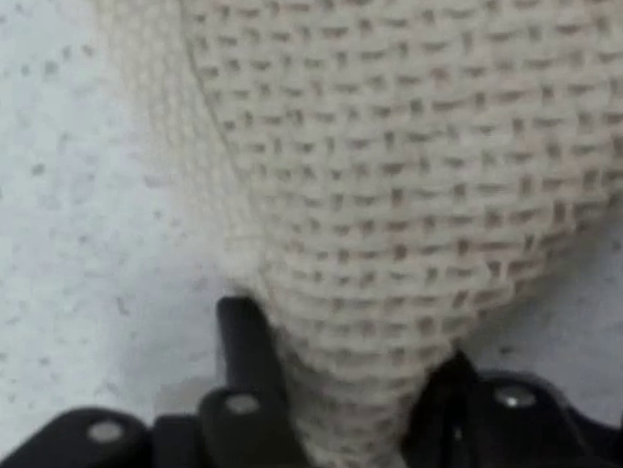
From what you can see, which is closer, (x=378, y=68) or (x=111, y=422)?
(x=111, y=422)

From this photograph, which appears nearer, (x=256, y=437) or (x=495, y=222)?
(x=256, y=437)

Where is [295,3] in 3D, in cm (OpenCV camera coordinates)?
(-0.3, -3.4, 14.3)

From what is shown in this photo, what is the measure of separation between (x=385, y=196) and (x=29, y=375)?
0.249 ft

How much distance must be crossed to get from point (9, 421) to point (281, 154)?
0.253ft

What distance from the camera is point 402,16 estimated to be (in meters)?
0.142

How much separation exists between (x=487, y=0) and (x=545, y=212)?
33mm

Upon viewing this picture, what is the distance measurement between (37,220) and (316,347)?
0.054 m

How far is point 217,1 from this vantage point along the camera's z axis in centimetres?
14.4

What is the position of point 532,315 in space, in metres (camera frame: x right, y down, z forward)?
(0.038, 0.014, 0.177)

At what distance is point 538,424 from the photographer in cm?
12.9

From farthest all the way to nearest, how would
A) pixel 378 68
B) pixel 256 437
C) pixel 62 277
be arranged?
pixel 62 277, pixel 378 68, pixel 256 437

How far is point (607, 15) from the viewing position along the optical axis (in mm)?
144

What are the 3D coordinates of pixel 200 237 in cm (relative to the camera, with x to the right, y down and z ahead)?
(-1.9, 0.1, 16.5)

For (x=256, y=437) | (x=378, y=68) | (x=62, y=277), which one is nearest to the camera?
(x=256, y=437)

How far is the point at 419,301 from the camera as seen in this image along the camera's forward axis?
151mm

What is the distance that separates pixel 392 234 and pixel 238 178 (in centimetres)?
2.6

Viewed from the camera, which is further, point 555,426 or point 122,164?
point 122,164

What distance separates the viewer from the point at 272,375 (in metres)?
0.138

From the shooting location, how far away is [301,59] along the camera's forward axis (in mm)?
144

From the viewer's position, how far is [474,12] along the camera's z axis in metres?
0.143

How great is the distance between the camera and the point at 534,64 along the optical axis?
145 millimetres
